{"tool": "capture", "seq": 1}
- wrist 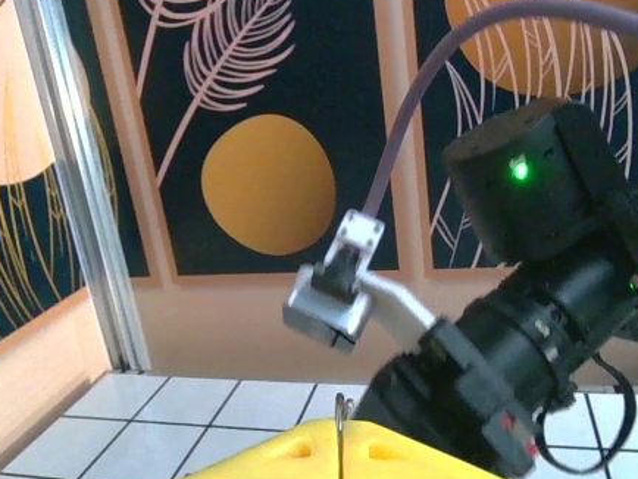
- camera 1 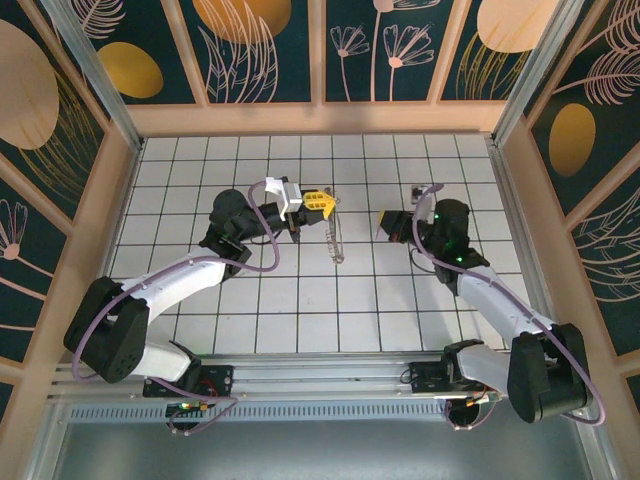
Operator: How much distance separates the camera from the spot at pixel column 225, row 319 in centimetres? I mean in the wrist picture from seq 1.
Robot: 81.3
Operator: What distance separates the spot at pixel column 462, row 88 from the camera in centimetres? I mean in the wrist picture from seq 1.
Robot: 63.4
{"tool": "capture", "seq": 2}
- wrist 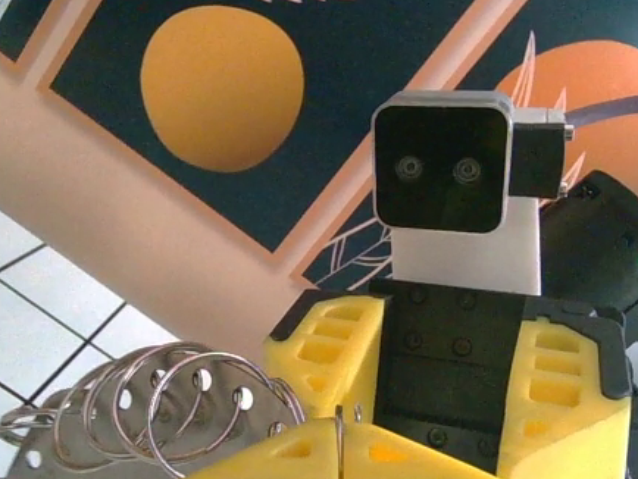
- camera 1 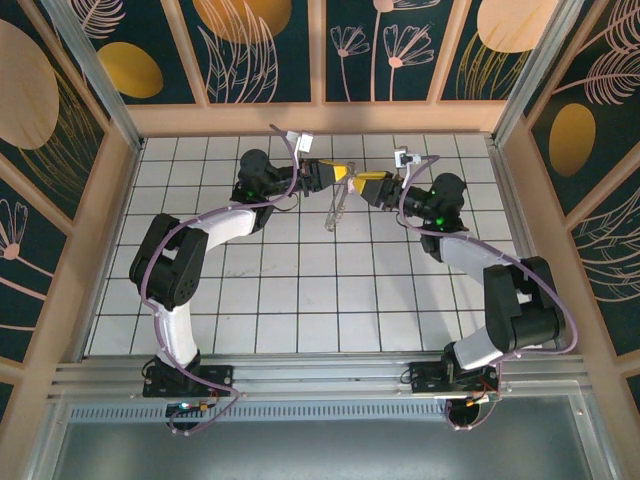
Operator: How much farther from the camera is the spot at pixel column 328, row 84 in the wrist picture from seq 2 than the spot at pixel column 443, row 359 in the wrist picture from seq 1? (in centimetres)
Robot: 38.0
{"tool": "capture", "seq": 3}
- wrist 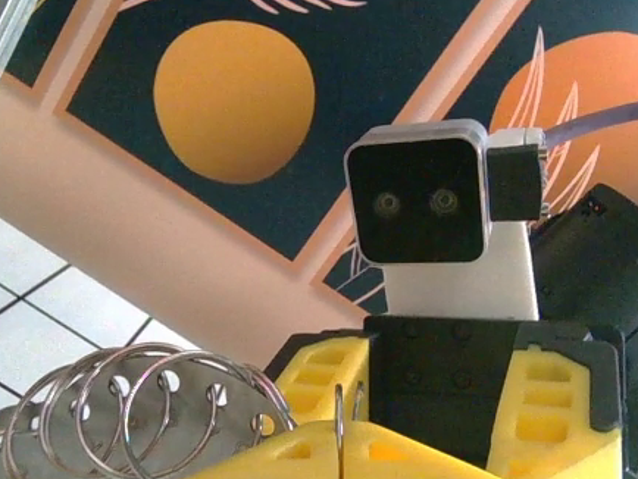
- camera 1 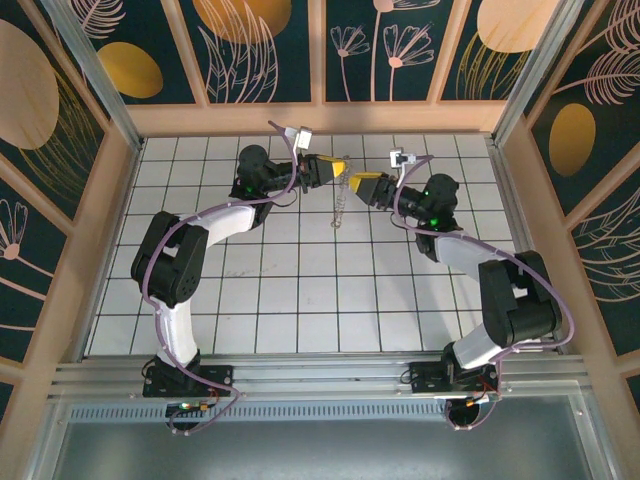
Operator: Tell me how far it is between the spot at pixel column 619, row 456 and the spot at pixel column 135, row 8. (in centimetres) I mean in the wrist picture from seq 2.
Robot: 62.5
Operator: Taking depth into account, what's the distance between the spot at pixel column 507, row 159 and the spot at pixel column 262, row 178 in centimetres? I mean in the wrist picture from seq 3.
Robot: 50.8
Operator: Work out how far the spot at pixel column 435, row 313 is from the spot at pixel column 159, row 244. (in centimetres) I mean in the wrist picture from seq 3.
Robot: 54.5
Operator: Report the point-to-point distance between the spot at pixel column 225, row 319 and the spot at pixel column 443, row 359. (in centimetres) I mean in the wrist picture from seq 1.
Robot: 60.1
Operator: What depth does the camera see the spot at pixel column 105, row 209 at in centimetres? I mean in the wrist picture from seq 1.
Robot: 79.3
